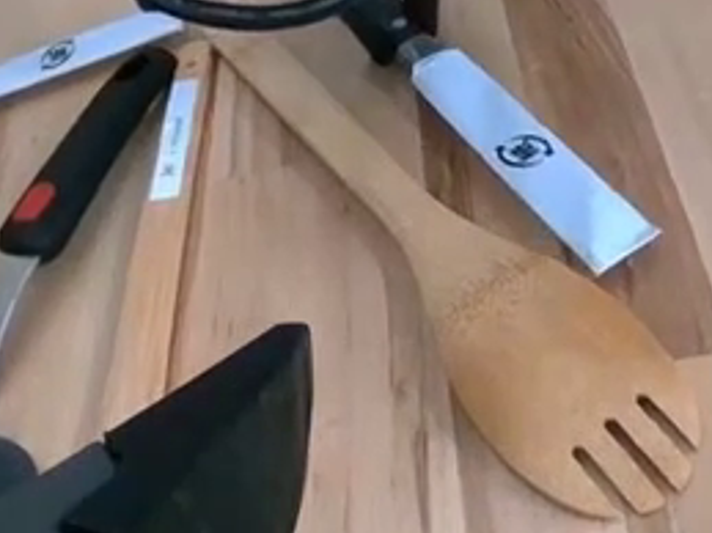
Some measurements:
Comparing the point at column 633, row 97 and the pale slotted wooden spoon seen at column 501, row 311, the smaller distance from the camera belongs to the pale slotted wooden spoon seen at column 501, row 311.
Comparing how far the point at column 490, row 314 and the point at column 468, row 31 are from the camera, the farther is the point at column 468, row 31.
The camera is separated from the point at column 353, row 59 by 387 millimeters.
The range from the camera to the point at column 174, row 273 is 336 millimeters.
The point at column 81, row 116 sits 385 millimeters from the camera.
